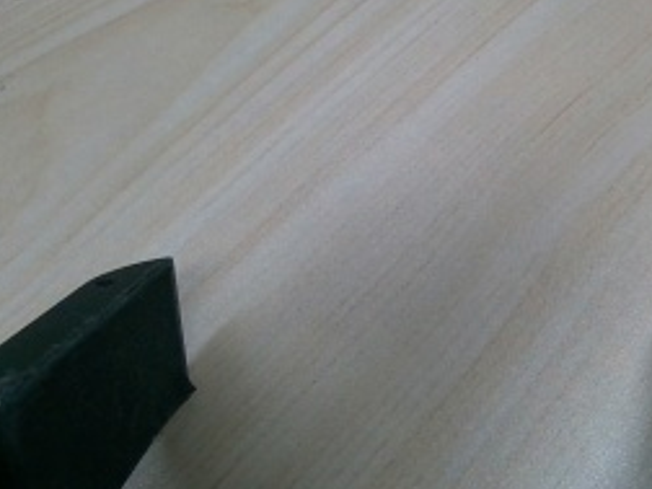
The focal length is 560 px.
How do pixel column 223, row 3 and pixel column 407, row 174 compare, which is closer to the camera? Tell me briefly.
Looks like pixel column 407, row 174.
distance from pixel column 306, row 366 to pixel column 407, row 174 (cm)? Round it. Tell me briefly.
4 cm
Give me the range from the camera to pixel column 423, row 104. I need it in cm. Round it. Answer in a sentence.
That's 12 cm.
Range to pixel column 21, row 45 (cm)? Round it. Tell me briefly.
Estimated at 14 cm.
